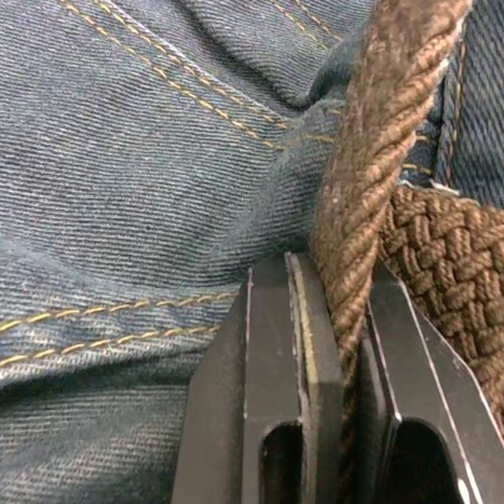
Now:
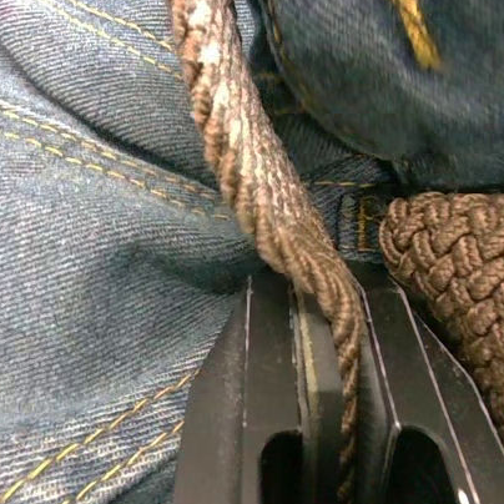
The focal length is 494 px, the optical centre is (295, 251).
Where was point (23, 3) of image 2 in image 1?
out of view
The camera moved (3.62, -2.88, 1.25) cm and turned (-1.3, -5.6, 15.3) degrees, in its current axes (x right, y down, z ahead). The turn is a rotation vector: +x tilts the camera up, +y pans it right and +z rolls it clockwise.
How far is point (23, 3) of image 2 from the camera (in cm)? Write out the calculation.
In image 1: out of view, so can't triangulate
Estimated depth ≈ 10.2 cm
